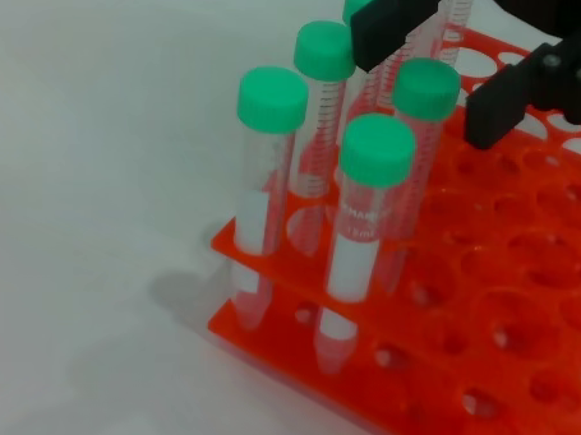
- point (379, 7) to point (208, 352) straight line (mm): 139
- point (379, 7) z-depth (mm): 236
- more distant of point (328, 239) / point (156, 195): point (156, 195)
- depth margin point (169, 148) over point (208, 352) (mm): 85
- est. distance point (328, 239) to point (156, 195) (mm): 103
